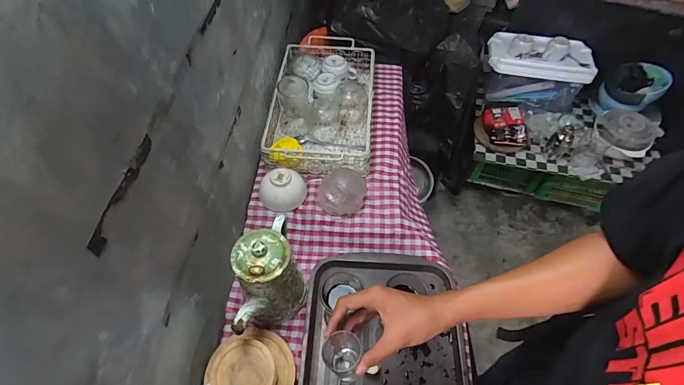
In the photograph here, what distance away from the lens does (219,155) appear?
2.124ft

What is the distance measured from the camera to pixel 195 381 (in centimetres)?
62.1

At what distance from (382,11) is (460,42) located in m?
0.305

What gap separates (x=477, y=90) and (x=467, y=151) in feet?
0.942

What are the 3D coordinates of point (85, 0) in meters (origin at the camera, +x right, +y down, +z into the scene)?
(-0.224, -0.168, 0.312)

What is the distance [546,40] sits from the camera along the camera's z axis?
1.469 meters

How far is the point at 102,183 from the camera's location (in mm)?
350

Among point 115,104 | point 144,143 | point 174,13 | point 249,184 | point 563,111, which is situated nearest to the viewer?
point 115,104

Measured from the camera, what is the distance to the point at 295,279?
664 millimetres

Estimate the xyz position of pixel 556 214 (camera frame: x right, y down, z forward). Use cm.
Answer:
(103.7, 10.8, 173.0)

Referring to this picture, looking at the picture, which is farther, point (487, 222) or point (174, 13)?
point (487, 222)

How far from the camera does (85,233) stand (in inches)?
13.01

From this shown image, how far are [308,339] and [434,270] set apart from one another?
0.994 feet

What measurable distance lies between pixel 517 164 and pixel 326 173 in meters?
0.931

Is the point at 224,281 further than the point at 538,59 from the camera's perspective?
No

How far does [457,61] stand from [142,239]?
109.1 cm

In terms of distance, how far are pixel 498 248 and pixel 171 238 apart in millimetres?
1504

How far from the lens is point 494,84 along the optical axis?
5.038 ft

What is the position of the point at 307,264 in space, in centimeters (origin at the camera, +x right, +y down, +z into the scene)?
(-7.7, 15.9, 79.0)

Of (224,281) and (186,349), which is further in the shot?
(224,281)

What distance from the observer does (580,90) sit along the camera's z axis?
4.825 ft

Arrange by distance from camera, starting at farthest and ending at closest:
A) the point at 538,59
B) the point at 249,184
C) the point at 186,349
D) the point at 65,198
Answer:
the point at 538,59
the point at 249,184
the point at 186,349
the point at 65,198

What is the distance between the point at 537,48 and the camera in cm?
146.3
